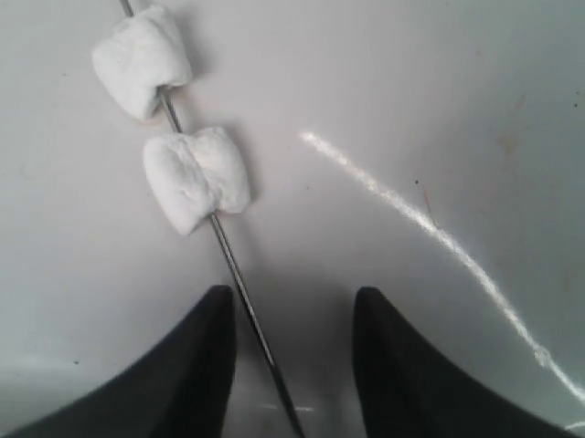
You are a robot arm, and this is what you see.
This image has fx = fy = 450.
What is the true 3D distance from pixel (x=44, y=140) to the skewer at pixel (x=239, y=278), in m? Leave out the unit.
0.069
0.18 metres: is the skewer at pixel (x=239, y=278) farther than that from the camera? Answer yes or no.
no
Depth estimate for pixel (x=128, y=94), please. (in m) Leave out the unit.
0.132
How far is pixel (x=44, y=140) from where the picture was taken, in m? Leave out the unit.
0.130
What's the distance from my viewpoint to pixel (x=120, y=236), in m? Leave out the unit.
0.126
